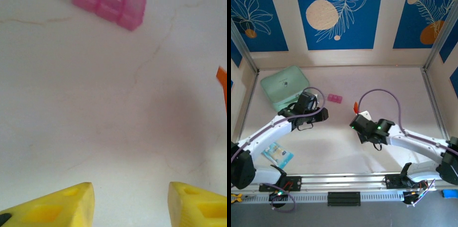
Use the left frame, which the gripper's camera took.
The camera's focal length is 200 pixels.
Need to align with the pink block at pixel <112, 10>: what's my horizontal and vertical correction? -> Roughly 21 millimeters to the left and 88 millimeters up.
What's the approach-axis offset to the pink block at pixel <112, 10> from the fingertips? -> Approximately 197 millimeters.
